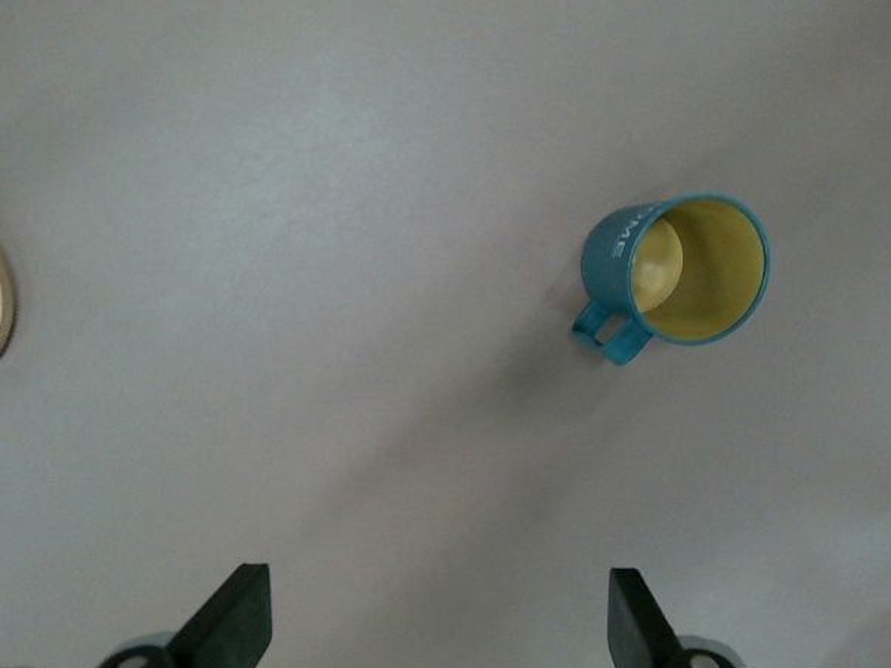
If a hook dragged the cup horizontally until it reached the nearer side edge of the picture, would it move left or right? Right
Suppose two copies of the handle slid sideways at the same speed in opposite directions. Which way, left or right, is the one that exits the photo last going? Left
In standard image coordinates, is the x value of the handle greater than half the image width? Yes
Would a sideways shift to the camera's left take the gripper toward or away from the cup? Away from
